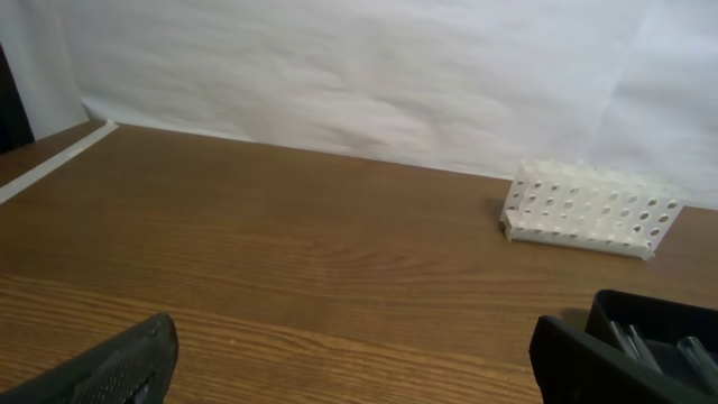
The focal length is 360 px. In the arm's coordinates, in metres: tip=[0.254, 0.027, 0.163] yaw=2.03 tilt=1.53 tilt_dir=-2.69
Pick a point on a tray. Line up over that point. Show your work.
Tray: pixel (673, 320)
Going straight down, the gripper lands: below the picture
Error right in the picture ≈ 0.292 m
Error up in the picture ≈ 0.182 m
Picture right, in the arm's axes = (cos(yaw), sin(yaw)) = (cos(2.03), sin(2.03)) = (-0.443, 0.896)
Picture up, in the arm's axes = (-sin(yaw), cos(yaw)) = (-0.896, -0.443)
Move = error right · picture right + error up · picture up = 0.292 · (-0.443, 0.896) + 0.182 · (-0.896, -0.443) = (-0.292, 0.181) m
New position = tip + move = (0.254, 0.027) + (-0.292, 0.181) = (-0.038, 0.208) m
Length of the move = √((-0.292)² + 0.181²) = 0.344 m
Lined up to begin with (within 0.02 m)? 0.344 ≥ 0.02, so no
